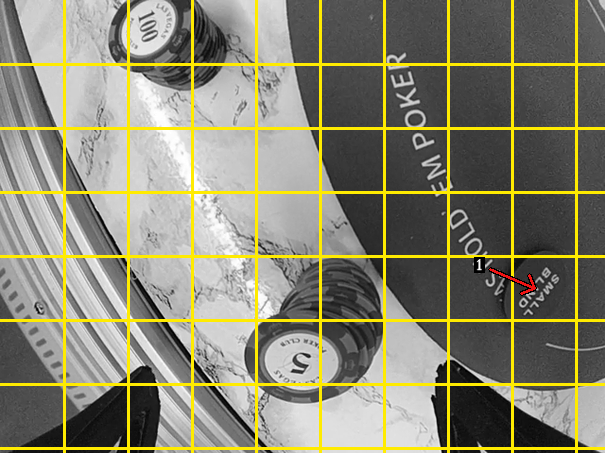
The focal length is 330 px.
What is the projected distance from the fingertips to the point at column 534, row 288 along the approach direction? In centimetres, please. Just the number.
5.5
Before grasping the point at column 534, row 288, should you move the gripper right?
Yes.
